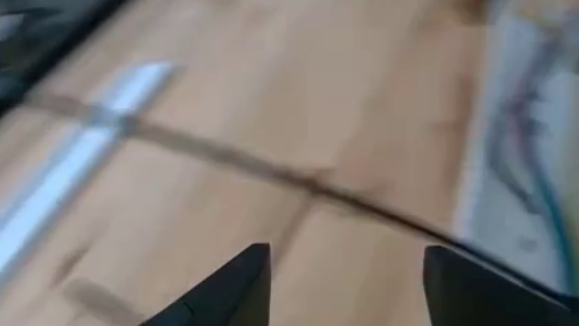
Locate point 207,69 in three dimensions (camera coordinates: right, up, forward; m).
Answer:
(-0.072, 0.082, 0.399)

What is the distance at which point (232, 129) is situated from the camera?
329 millimetres

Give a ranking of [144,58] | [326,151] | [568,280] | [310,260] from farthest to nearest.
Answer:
[144,58] → [326,151] → [310,260] → [568,280]

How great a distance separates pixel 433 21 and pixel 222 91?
174 mm

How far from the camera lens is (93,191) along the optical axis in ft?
1.085

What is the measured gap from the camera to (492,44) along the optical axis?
30.2 cm

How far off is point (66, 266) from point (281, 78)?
0.660ft

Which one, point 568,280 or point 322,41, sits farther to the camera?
point 322,41

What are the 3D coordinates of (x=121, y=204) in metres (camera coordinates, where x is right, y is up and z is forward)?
(-0.116, -0.029, 0.309)

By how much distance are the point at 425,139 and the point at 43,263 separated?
25.7cm

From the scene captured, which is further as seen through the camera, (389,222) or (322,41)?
(322,41)

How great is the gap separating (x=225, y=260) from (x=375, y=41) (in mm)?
206

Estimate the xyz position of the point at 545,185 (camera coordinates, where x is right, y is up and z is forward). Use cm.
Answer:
(12.9, -1.1, 21.6)

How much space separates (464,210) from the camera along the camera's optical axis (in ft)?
0.726

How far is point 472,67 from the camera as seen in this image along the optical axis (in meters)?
0.292

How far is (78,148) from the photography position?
14.78 inches

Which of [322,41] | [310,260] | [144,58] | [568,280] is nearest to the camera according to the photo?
[568,280]

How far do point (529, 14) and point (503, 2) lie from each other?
0.088ft

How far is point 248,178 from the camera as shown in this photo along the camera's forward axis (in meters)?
0.288

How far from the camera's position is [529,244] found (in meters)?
0.198

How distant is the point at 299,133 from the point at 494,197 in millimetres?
133

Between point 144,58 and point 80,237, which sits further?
point 144,58

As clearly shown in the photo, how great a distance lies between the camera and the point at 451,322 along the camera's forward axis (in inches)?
3.37
